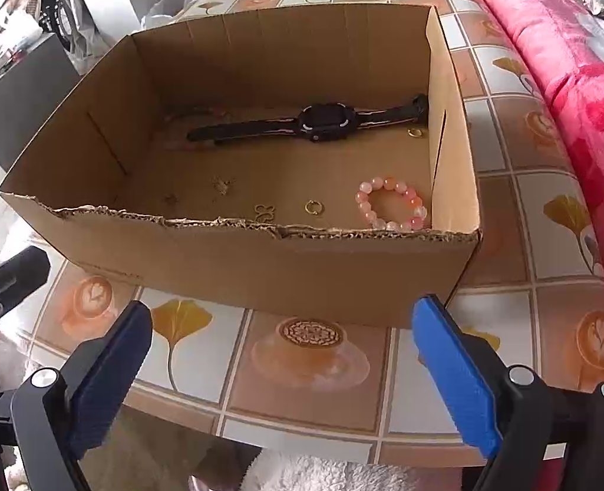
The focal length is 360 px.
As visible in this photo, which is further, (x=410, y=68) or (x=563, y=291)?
(x=410, y=68)

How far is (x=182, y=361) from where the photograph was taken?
0.236 metres

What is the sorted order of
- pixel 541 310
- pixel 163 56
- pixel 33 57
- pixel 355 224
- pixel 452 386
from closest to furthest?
pixel 452 386, pixel 541 310, pixel 355 224, pixel 163 56, pixel 33 57

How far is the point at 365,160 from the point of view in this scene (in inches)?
12.00

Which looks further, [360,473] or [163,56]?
[163,56]

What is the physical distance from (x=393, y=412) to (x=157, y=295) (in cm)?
19.2

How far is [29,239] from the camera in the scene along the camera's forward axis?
1.050 ft

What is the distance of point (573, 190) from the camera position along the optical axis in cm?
23.8

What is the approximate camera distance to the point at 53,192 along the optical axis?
0.812 ft

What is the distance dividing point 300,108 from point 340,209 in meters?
0.134

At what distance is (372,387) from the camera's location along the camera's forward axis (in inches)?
8.28

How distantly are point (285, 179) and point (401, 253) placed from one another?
0.182 meters

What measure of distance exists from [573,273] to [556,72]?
9.85 inches

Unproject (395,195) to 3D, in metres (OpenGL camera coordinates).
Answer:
(0.074, 0.039, -0.278)

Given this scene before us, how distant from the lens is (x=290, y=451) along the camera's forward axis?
196mm

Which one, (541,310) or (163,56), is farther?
(163,56)

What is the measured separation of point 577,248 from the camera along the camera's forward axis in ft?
0.701

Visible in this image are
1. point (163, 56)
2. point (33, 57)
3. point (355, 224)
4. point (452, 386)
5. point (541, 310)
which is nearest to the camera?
point (452, 386)

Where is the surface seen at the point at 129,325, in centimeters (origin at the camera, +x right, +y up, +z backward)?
(-4.9, -2.4, -9.4)

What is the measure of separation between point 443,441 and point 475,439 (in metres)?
0.144

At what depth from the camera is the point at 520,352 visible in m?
0.195

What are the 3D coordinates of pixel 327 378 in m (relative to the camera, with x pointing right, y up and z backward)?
(0.017, -0.084, -0.218)

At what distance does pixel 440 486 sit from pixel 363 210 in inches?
8.47
